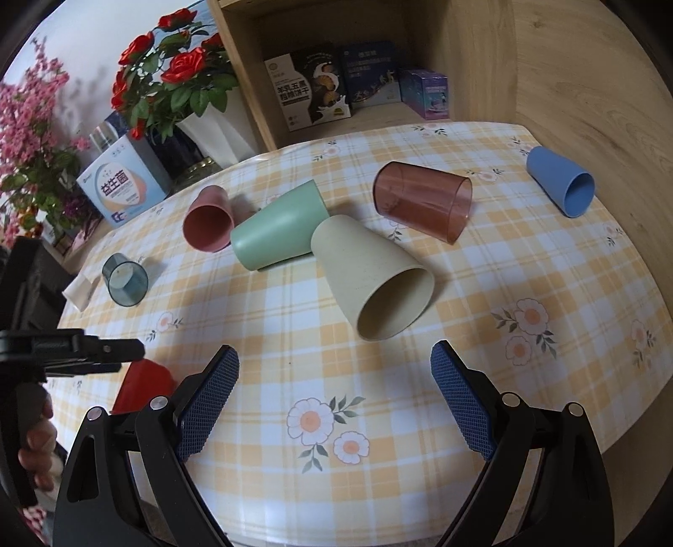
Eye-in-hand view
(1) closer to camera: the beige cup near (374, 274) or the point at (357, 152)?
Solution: Of the beige cup near (374, 274) and the point at (357, 152), the shallower in depth is the beige cup near (374, 274).
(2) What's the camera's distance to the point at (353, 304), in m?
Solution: The depth of the point at (353, 304) is 0.174 m.
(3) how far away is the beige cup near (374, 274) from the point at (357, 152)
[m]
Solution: A straight line from the point at (357, 152) to the beige cup near (374, 274) would be 0.327 m long.
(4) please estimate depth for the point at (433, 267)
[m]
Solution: The range from the camera to the point at (433, 267) is 0.241 m.
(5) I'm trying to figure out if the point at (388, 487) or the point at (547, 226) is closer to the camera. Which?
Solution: Depth-wise, of the point at (388, 487) and the point at (547, 226), the nearer is the point at (388, 487).
